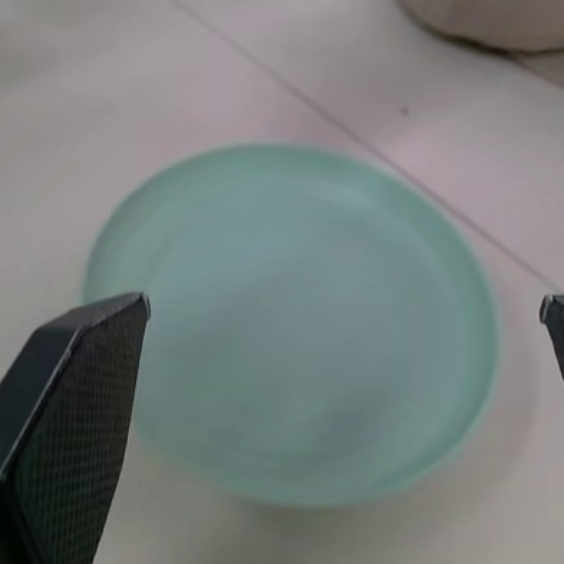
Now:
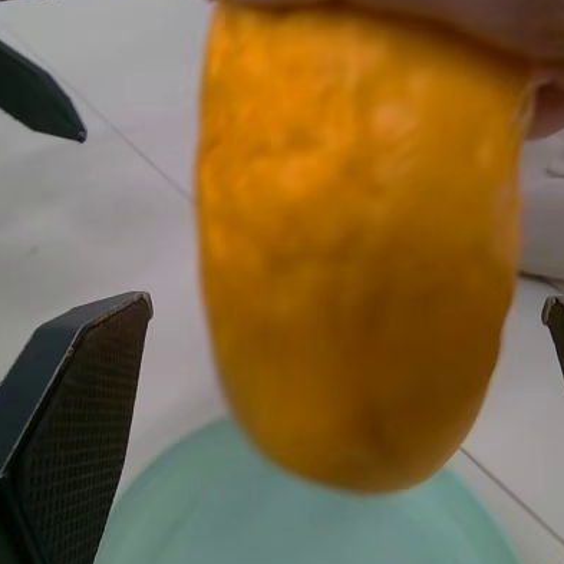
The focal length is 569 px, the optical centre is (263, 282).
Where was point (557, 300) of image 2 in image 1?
on the gripper
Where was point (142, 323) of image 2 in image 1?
on the gripper
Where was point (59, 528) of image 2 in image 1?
on the gripper
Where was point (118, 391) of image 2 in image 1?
on the gripper
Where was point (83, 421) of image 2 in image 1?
on the gripper
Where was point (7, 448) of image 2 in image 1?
on the gripper
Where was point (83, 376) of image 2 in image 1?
on the gripper
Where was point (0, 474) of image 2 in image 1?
on the gripper
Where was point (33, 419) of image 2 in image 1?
on the gripper
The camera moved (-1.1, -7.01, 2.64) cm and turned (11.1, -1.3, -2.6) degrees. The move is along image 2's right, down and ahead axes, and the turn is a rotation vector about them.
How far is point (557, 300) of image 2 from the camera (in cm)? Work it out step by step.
Same point in image 1: it moves with the camera, so can't triangulate
Estimated depth ~ 9.4 cm
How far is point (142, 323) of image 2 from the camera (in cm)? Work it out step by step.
Same point in image 1: it moves with the camera, so can't triangulate
Estimated depth ~ 9.1 cm
